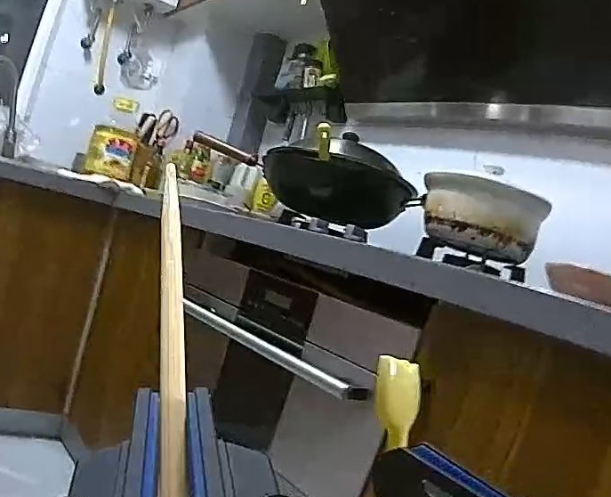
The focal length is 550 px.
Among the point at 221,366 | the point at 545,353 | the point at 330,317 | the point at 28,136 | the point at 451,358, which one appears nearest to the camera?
the point at 545,353

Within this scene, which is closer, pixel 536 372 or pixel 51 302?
pixel 536 372

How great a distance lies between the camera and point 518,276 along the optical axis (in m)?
0.97

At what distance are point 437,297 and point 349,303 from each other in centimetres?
17.4

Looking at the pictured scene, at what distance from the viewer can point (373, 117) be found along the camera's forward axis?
5.189 feet

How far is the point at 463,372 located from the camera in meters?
0.63

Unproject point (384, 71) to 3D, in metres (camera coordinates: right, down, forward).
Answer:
(0.235, -0.481, 1.457)

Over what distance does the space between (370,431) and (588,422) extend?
304mm

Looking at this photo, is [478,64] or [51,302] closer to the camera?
[478,64]

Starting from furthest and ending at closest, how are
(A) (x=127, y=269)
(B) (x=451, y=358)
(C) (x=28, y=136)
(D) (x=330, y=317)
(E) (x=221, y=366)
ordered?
(C) (x=28, y=136), (A) (x=127, y=269), (E) (x=221, y=366), (D) (x=330, y=317), (B) (x=451, y=358)

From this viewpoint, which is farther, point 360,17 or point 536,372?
point 360,17

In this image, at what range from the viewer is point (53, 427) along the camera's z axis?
4.778ft

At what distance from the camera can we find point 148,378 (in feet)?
3.83

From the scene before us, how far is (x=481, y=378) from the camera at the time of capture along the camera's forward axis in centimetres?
60.9

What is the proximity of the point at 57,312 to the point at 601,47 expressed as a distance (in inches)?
59.94

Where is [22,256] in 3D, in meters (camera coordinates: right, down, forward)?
(-0.752, 0.018, 1.327)

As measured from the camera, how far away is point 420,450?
0.579ft

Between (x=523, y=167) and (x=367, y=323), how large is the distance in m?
0.73

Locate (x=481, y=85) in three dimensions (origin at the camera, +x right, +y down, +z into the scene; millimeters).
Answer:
(443, -389, 1249)

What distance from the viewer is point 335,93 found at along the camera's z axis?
1.65 metres

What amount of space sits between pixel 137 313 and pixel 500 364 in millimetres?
926

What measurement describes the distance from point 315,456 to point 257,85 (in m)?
1.52

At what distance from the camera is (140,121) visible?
188.0cm
